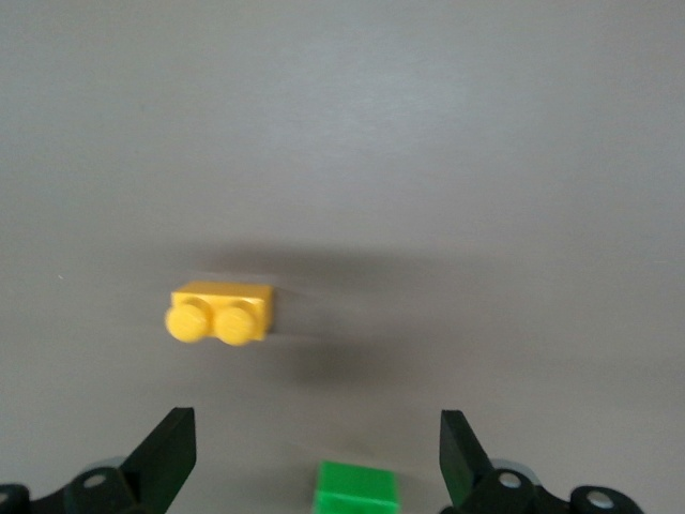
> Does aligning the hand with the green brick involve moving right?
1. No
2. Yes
2. Yes
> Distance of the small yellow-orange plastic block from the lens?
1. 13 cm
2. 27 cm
2. 27 cm
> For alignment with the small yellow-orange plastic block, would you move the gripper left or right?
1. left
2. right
1. left
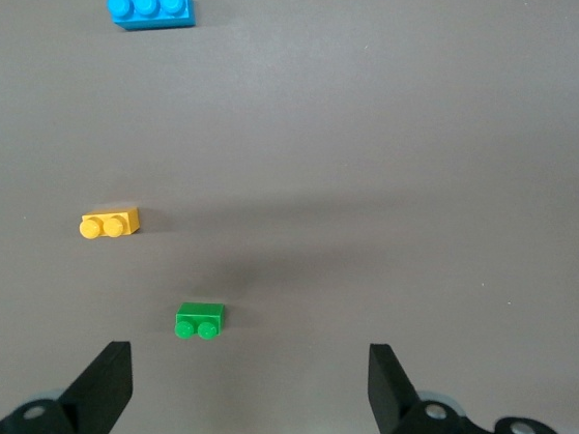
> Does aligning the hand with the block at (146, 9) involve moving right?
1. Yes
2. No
2. No
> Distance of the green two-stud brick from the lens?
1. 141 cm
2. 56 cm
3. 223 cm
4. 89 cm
2. 56 cm
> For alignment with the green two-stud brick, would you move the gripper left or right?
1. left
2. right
1. left
